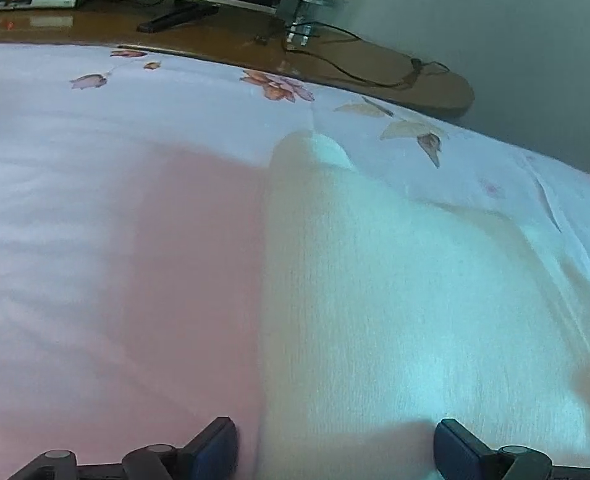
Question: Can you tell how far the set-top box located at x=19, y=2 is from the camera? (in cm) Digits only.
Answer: 71.5

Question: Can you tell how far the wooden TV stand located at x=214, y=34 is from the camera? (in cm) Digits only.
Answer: 78.3

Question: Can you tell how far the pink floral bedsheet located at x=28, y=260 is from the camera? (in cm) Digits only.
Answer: 18.4

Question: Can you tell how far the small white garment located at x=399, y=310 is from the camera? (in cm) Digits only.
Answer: 18.3

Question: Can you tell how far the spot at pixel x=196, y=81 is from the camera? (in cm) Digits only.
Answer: 39.3

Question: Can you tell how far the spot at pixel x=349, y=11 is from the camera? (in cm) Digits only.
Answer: 102.2

